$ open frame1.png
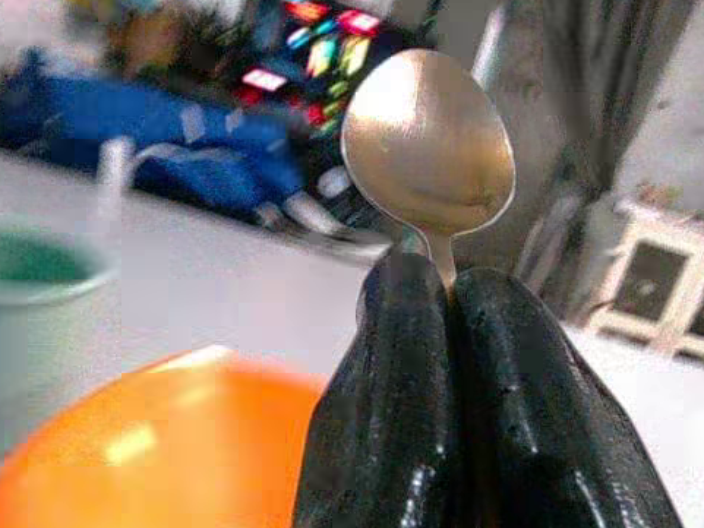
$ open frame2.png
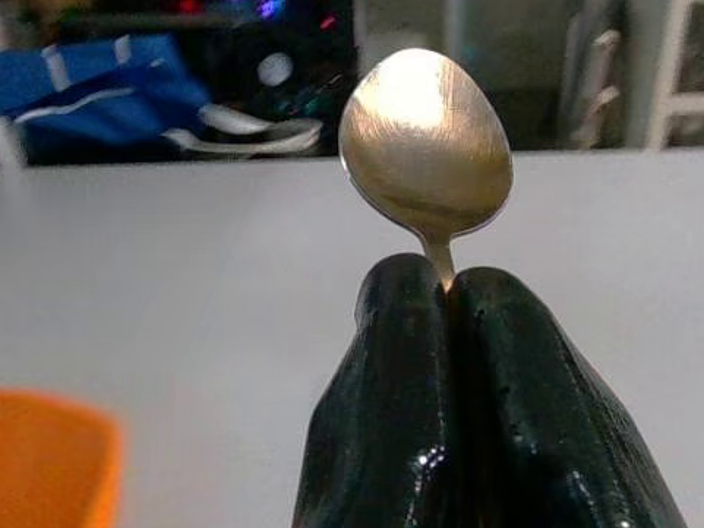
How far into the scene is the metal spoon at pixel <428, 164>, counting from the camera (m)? 0.125
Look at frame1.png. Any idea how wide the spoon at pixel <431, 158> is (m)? 0.043
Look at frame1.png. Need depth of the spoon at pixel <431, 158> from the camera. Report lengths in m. 0.132
